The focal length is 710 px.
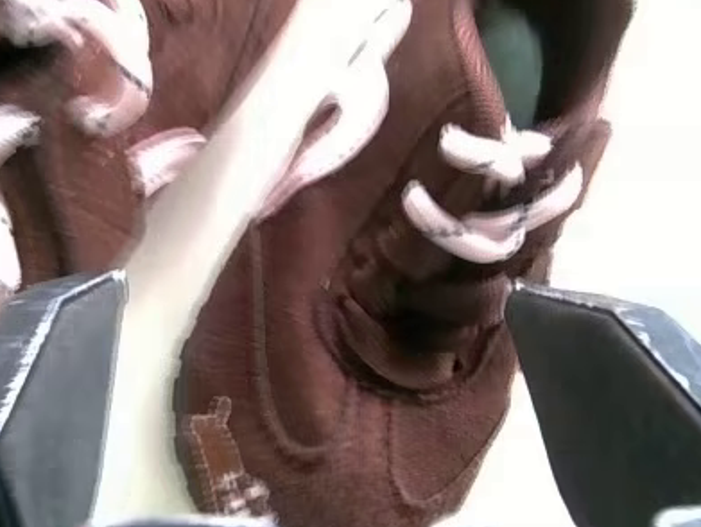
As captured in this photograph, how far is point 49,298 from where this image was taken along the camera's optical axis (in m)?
0.077

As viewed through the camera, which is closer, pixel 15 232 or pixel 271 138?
pixel 15 232

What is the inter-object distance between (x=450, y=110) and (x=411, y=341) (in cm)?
5.2

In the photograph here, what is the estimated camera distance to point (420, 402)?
6.45 inches

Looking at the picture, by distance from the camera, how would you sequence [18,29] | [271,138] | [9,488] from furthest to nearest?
[271,138] → [18,29] → [9,488]

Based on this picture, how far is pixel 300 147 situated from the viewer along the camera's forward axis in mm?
178

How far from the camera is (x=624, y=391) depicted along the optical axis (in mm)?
79

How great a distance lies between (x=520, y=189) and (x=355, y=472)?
0.071m

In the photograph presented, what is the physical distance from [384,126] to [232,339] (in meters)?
0.060

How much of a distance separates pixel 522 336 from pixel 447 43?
7.7 centimetres

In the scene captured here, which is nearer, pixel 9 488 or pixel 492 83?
pixel 9 488

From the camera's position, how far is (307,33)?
19.1 centimetres

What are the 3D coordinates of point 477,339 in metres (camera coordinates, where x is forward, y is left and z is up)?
(0.169, -0.029, -0.018)

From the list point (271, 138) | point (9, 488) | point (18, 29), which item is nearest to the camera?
point (9, 488)

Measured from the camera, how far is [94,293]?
0.283 ft

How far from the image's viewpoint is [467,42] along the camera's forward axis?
0.513 ft

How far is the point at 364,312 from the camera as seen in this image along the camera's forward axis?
0.165 meters

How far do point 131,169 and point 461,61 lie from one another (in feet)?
0.247

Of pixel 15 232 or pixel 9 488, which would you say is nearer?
pixel 9 488

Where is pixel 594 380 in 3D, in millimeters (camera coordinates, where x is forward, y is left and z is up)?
(86, -28, -14)

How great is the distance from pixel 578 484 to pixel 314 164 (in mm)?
98

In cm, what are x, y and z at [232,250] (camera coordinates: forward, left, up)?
(17.4, 2.9, 0.3)

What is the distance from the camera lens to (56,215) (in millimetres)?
132
